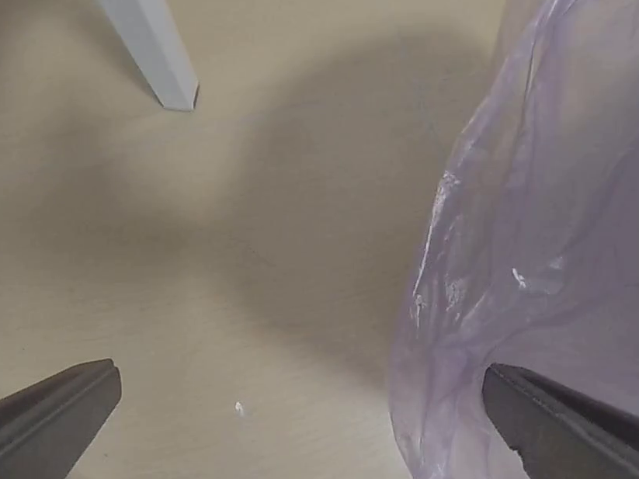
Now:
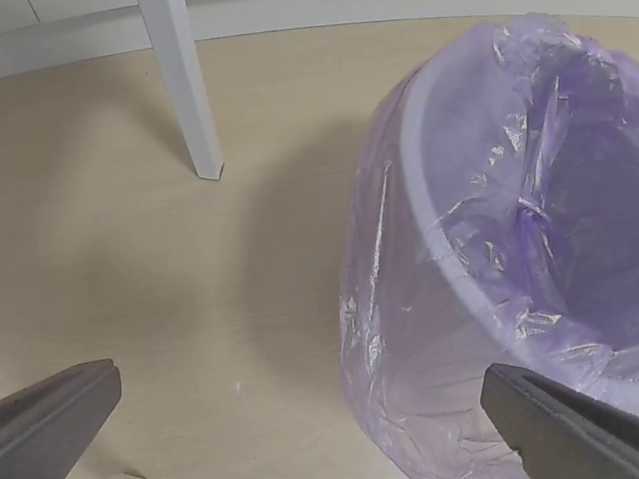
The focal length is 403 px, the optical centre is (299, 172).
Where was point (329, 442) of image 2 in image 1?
[365, 467]
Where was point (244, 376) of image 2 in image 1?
[250, 393]
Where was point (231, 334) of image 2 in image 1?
[227, 338]
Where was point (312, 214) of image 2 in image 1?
[331, 156]
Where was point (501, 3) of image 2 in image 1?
out of view
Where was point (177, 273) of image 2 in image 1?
[144, 253]
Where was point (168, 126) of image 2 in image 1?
[118, 36]
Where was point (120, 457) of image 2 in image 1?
out of view
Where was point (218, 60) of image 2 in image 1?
out of view
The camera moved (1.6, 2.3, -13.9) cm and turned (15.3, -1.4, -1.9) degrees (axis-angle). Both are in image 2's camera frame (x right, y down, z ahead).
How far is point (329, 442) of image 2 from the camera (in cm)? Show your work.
In image 1: (365, 467)
Lens distortion: too large to triangulate
Estimated depth ≈ 31.3 cm
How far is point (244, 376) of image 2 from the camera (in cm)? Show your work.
In image 1: (250, 393)
Lens distortion: too large to triangulate
Estimated depth ≈ 34.2 cm
